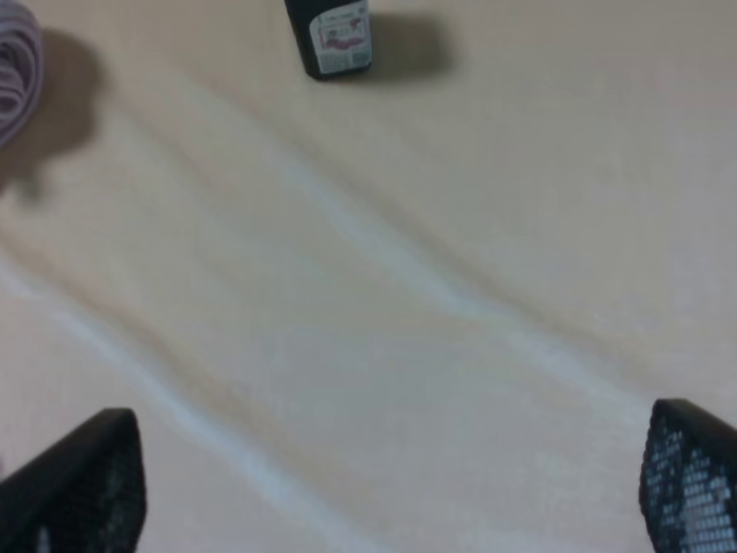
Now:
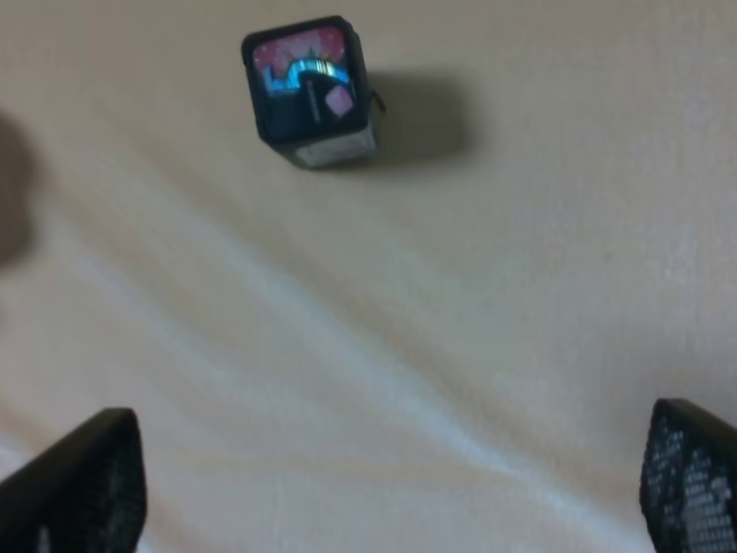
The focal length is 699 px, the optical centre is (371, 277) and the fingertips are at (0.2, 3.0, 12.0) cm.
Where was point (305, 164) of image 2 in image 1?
[315, 60]
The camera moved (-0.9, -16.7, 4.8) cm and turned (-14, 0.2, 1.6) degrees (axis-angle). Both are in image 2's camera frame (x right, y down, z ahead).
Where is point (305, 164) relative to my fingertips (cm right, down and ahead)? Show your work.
Same point in image 1: (315, 60)
Lens distortion: small
Without the rotation = (315, 60) rotated by (14, -0.2, -1.6) degrees = (297, -145)
Parallax in y = -145 − 164 = -309 px
Pixels from centre = -145 − 277 = -422 px
Depth = (focal length × move down − pixels from centre × move ahead) / parallax = (699 × (-16.7) − (-422) × 4.8) / (-309) = (-11673.3 − (-2025.6)) / (-309) = -9647.7 / (-309) = 31.2 cm
Right of the camera = (x − centre x) × depth / focal length = (305 − 371) × 31.2 / 699 = -2.9 cm
Down from the camera = (y − centre y) × depth / focal length = (164 − 277) × 31.2 / 699 = -5.0 cm
Offset = (right, down, depth) − fingertips = (-2.9, -5.0, 31.2) − (0.2, 3.0, 12.0) = (-3.1, -8.0, 19.2) cm
Is that point where the fingertips would close? no
